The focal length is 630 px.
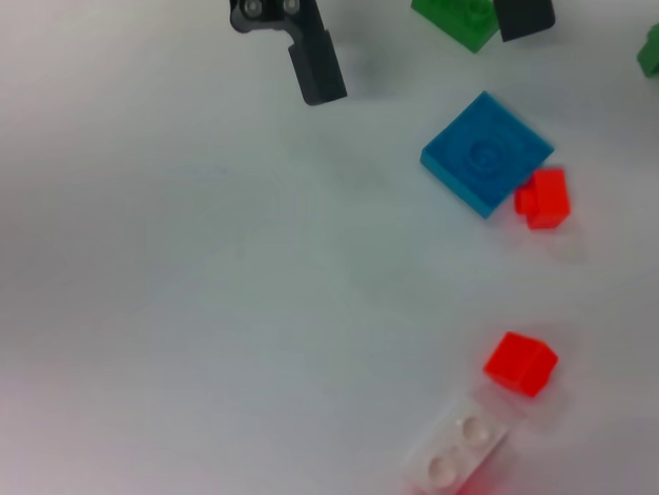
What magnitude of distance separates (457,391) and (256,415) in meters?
0.06

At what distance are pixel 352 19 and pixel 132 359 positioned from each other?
14.8 centimetres

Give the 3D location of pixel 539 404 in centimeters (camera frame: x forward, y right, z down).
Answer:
(20.2, 6.6, 4.9)

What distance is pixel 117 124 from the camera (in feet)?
0.77

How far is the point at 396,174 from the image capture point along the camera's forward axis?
0.23 m

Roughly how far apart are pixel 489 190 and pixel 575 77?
0.06 meters

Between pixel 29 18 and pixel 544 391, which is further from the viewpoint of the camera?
pixel 29 18

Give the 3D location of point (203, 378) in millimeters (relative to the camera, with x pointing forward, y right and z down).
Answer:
(206, -41, 42)

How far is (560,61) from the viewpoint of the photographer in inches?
9.29

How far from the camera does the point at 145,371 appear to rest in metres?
0.21

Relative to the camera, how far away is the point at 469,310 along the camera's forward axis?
0.692 ft

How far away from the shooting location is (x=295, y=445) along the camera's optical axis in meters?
0.20

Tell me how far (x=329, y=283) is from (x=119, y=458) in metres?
0.09

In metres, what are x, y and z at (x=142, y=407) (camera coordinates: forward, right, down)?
(0.204, -0.059, 0.051)

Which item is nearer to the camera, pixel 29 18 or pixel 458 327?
pixel 458 327

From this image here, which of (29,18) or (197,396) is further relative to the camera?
(29,18)

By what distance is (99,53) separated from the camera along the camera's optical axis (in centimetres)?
24.3

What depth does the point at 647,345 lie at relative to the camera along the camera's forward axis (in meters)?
0.21

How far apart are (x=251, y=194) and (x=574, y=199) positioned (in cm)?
11.2

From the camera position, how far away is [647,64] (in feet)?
0.75

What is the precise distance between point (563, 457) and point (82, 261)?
0.554 ft
